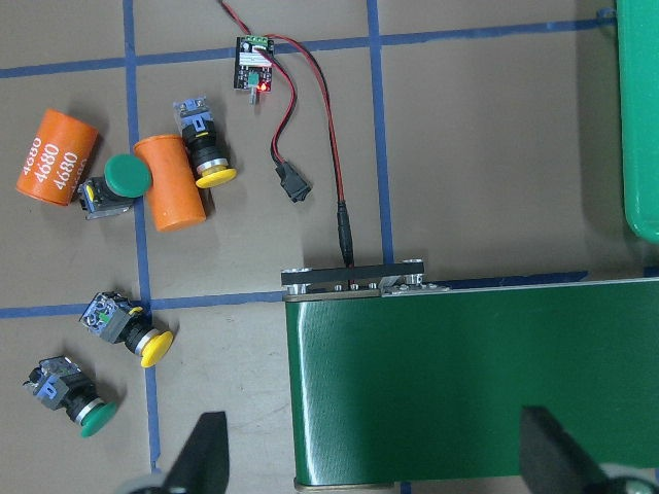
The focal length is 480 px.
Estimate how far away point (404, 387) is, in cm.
38.5
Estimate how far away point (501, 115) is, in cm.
45.7
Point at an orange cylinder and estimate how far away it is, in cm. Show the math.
Pixel: (58, 154)
Edge pixels: (40, 200), (72, 119)
Size in pixels = √((72 − 40)² + (200 − 119)²) = 87 px
True size ≈ 8.0 cm
Depth = focal length × true size ÷ size in pixels = 480 × 8.0 ÷ 87 = 44.1 cm
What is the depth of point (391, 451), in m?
0.383
